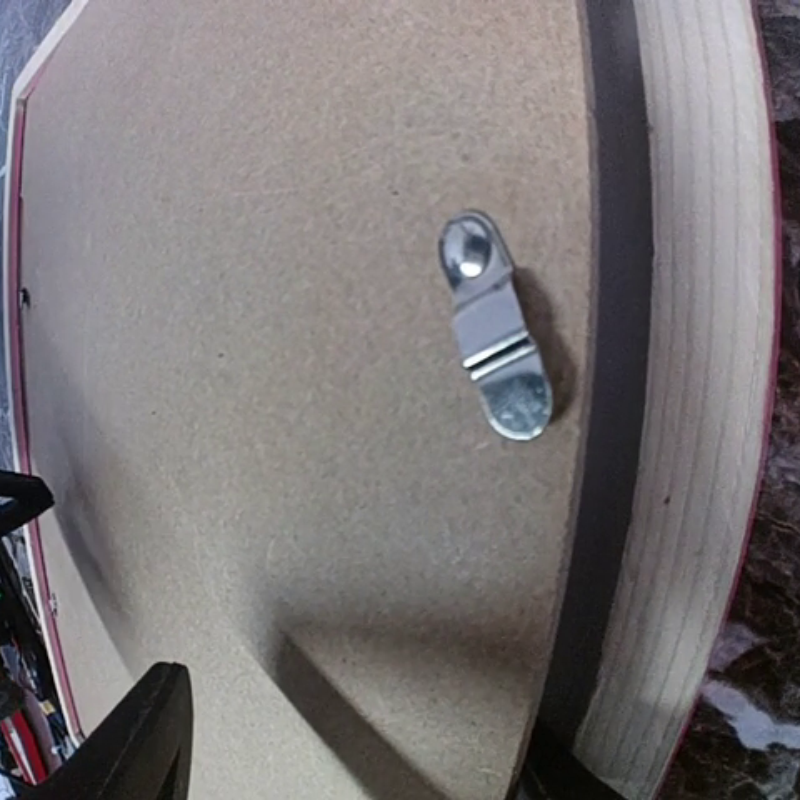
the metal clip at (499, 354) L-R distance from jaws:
0.02m right
